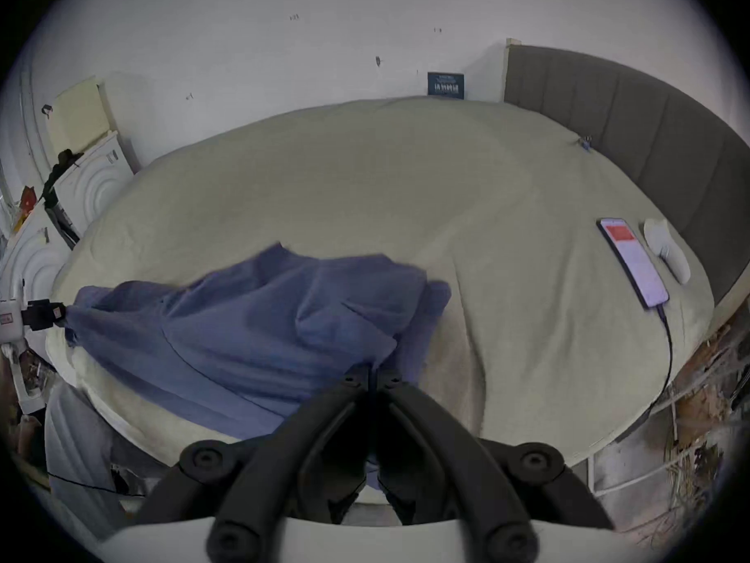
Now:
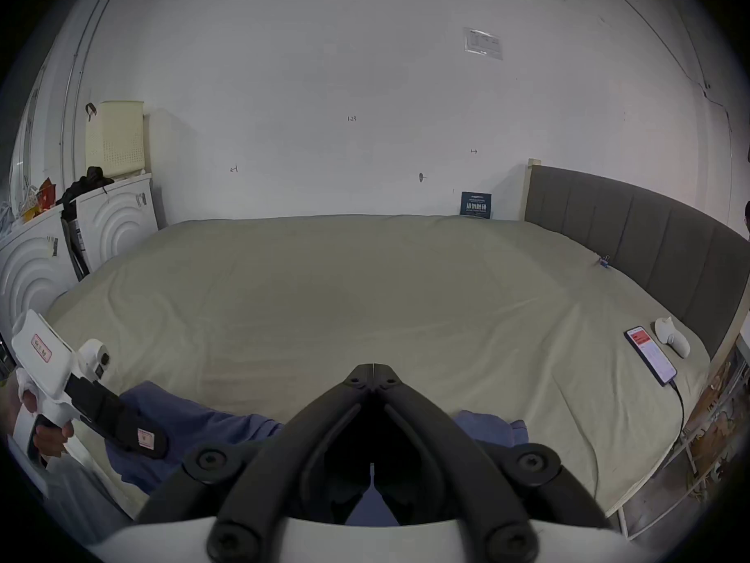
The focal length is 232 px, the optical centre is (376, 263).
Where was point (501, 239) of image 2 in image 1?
[459, 113]
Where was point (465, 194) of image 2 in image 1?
[431, 75]
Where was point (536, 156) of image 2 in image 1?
[514, 35]
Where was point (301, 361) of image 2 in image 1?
[194, 238]
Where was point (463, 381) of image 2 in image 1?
[320, 242]
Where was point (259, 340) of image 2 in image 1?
[175, 230]
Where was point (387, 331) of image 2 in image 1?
[271, 200]
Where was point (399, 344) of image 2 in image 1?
[275, 210]
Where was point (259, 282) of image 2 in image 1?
[193, 186]
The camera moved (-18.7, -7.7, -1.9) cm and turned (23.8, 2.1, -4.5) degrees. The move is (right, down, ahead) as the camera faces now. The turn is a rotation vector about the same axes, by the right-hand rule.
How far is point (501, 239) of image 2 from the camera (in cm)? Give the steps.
Same point in image 1: (459, 113)
Lens distortion: too large to triangulate
Estimated depth: about 75.1 cm
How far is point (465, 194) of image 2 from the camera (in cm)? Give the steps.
Same point in image 1: (431, 75)
Lens distortion: too large to triangulate
Estimated depth: about 111.4 cm
